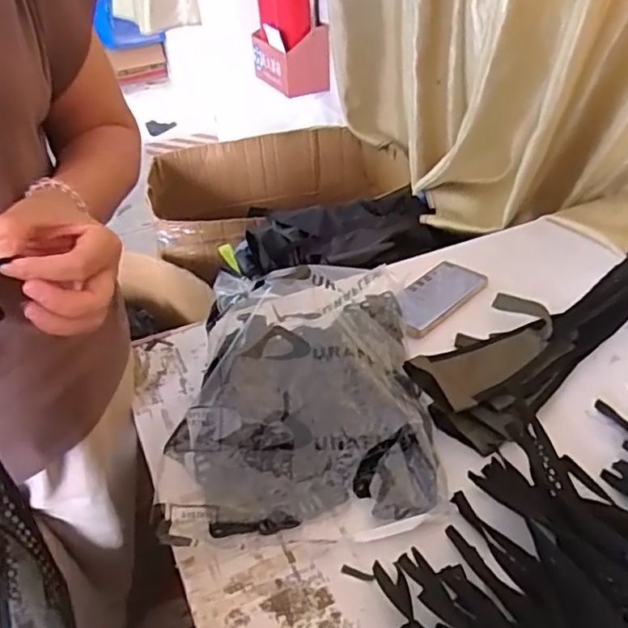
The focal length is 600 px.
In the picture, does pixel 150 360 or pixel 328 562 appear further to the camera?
pixel 150 360

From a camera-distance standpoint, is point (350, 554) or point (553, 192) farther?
point (553, 192)

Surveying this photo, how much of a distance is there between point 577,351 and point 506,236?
0.288 meters

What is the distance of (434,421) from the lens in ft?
2.093

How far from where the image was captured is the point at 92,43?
58.0 cm

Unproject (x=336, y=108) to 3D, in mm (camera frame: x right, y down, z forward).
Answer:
(76, -704, 2065)

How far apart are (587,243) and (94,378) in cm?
71.1

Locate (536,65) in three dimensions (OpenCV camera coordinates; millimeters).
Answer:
(388, -435, 1051)

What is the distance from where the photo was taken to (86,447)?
631 mm

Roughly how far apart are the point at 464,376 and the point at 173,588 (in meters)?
0.858

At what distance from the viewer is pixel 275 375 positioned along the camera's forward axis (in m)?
0.600

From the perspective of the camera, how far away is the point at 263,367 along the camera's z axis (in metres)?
0.597

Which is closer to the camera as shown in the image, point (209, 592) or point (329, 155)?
point (209, 592)

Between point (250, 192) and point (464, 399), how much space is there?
1.339 m

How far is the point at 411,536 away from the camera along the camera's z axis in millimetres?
530

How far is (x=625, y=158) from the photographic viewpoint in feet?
3.287

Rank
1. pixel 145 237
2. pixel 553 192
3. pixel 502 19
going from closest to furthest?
pixel 502 19 → pixel 553 192 → pixel 145 237

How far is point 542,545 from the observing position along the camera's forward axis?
0.500 m

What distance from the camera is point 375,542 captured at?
1.737ft

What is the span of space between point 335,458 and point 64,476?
0.930 feet

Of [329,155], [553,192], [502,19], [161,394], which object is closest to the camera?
[161,394]

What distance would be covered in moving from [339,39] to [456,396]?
1.421m

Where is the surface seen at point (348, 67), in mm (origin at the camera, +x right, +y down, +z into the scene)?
(101, -725, 1771)
